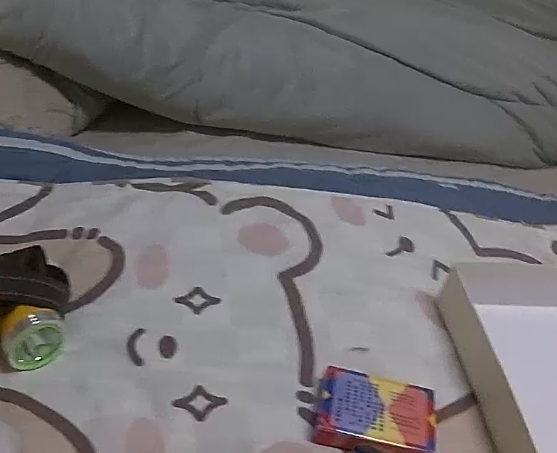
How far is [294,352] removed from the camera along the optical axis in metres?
0.41

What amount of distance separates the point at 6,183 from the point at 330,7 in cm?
53.7

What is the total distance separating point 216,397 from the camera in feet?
1.19

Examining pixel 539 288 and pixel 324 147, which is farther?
pixel 324 147

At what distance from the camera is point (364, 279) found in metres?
0.49

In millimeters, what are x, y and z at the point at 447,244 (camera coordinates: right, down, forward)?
(184, 13, 555)

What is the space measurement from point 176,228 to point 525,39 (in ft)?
2.48

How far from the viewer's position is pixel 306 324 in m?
0.43

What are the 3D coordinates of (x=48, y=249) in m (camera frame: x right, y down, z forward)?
(-0.207, 0.017, 0.450)

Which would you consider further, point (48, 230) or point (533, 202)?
point (533, 202)

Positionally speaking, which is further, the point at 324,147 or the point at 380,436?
the point at 324,147

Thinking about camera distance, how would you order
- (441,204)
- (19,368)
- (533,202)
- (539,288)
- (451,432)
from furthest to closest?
(533,202)
(441,204)
(539,288)
(451,432)
(19,368)

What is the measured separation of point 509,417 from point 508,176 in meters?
0.50

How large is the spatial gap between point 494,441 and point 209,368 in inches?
9.27

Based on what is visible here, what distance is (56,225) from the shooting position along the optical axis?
0.47 metres

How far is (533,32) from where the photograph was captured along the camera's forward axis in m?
0.96

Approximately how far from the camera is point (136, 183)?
526 mm

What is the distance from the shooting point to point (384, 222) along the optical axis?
549 mm

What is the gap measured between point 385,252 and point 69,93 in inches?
16.71

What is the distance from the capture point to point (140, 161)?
0.60 m

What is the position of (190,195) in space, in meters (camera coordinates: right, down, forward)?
(-0.086, -0.031, 0.517)

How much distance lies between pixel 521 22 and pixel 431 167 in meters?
0.51

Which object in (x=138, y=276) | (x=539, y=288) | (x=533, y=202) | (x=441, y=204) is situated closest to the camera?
(x=138, y=276)
